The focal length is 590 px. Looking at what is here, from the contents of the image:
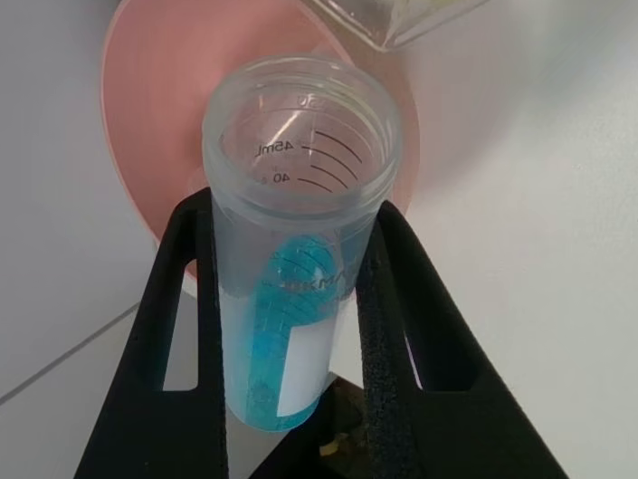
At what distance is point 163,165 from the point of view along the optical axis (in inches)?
11.33

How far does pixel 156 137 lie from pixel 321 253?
0.666ft

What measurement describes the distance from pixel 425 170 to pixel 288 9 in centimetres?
9.8

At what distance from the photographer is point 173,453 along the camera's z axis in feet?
0.231

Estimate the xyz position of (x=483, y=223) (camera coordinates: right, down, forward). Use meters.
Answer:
(0.074, -0.008, 0.280)

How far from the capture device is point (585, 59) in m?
0.226

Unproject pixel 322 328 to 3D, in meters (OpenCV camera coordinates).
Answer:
(0.000, 0.019, 0.125)

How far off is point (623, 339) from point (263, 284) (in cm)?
21.2

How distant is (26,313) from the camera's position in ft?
1.101

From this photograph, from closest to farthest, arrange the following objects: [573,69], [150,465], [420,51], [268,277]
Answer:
[150,465], [268,277], [573,69], [420,51]

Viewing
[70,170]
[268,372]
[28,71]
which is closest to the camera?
[268,372]

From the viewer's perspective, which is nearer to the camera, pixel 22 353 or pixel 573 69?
pixel 573 69

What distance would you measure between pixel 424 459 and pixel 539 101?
201 mm

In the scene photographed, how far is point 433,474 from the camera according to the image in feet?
0.231

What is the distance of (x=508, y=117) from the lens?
251 millimetres

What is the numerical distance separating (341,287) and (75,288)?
0.298m

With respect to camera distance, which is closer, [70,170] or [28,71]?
[28,71]

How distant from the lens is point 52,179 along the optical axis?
0.323 metres

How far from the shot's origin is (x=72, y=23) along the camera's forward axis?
302 mm

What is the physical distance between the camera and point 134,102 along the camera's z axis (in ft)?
0.885

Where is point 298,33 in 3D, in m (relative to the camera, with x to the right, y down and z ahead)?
(-0.010, -0.092, 0.259)

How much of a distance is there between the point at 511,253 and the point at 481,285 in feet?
0.082
